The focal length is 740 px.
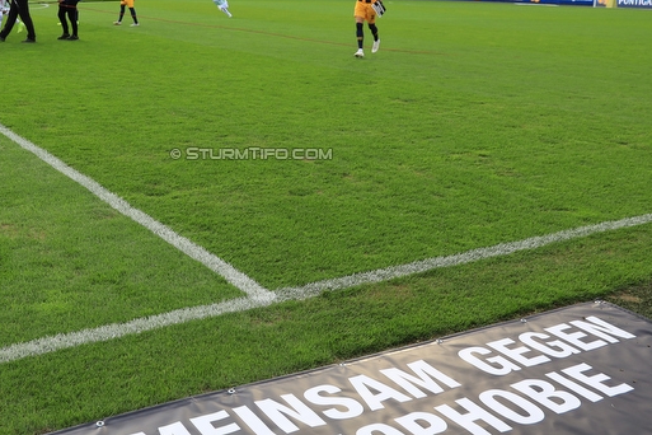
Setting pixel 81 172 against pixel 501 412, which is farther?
pixel 81 172

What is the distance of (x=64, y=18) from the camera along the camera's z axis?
16.5m

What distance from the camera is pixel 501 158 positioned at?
23.9ft

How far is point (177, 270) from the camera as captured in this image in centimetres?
440

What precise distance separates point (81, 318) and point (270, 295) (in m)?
1.01

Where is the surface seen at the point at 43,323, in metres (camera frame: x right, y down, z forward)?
(-1.42, 0.53, 3.67)

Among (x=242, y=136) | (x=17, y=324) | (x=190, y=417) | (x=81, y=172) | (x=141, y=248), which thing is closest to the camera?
(x=190, y=417)

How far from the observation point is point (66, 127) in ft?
25.8

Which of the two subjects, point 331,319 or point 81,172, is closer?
point 331,319

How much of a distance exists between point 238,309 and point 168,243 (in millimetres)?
1067

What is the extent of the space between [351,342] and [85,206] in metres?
2.67

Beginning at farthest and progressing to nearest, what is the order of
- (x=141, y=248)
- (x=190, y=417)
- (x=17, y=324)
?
(x=141, y=248) > (x=17, y=324) > (x=190, y=417)

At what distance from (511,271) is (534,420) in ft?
5.03

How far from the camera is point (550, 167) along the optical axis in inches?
276

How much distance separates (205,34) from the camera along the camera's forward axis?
63.6 ft

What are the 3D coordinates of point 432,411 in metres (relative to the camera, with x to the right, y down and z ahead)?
(0.43, 0.79, 3.21)

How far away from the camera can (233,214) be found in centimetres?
540

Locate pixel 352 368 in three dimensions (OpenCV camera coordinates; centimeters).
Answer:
(11, 68, 347)

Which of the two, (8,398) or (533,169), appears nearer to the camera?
(8,398)

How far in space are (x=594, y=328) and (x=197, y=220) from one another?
2.63m

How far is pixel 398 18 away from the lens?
28.1 m

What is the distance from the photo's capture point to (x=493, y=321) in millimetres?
4026

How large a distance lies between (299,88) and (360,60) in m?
3.73
